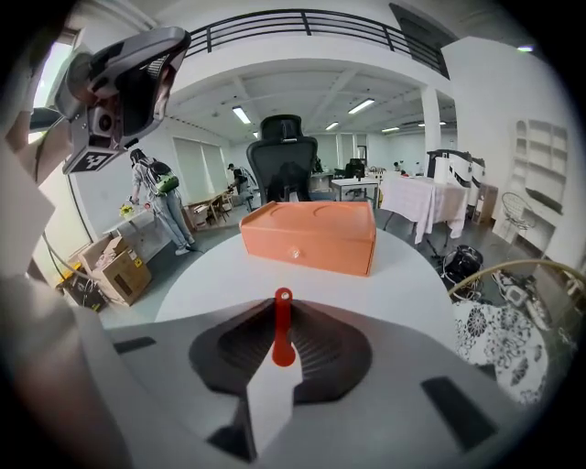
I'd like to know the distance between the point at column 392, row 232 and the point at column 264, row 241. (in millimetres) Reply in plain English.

The point at column 392, row 232 and the point at column 264, row 241 sit about 1881 millimeters from each other.

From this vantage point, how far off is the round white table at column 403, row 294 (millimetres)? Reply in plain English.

The distance between the lens and the round white table at column 403, row 294 is 149 millimeters.

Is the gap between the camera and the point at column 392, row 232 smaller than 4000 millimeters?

Yes

